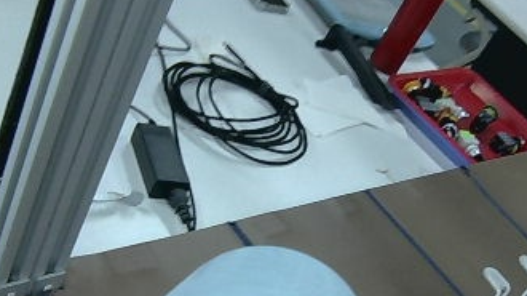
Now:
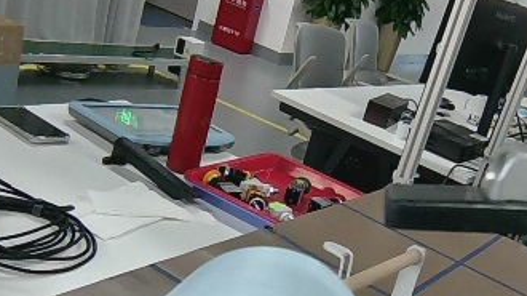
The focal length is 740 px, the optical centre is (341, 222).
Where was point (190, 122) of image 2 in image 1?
[406, 26]
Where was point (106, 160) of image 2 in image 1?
[318, 43]
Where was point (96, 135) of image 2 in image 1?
[313, 11]
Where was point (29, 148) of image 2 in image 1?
[254, 12]
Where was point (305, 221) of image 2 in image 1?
[496, 167]
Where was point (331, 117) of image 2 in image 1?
[520, 28]
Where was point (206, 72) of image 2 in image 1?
out of view
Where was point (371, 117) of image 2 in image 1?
out of view
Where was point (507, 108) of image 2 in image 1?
out of view
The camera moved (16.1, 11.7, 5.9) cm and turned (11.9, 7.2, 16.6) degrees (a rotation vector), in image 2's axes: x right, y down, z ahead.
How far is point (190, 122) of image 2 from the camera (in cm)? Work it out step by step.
Same point in image 1: (406, 26)
Lens distortion: small
With the camera's turn undone = (406, 26) rotated by (-11.9, -7.2, -16.6) degrees = (278, 185)
Shift in x = 278 - 190 = 88 px
Pixels from centre = 278 - 341 = -63 px
Depth = (focal length * move right - pixels from centre * move ahead) / shift = (740 * 16.1 - (-63) * 5.9) / 88 = (11914 - (-371.7)) / 88 = 12285.7 / 88 = 139.6 cm
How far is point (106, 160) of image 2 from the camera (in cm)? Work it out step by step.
Same point in image 1: (318, 43)
Lens distortion: small
With the camera's turn undone = (318, 43) rotated by (-11.9, -7.2, -16.6) degrees = (199, 224)
Shift in x = 199 - 106 = 93 px
Pixels from centre = 199 - 341 = -142 px
Depth = (focal length * move right - pixels from centre * move ahead) / shift = (740 * 16.1 - (-142) * 5.9) / 93 = (11914 - (-837.8)) / 93 = 12751.8 / 93 = 137.1 cm
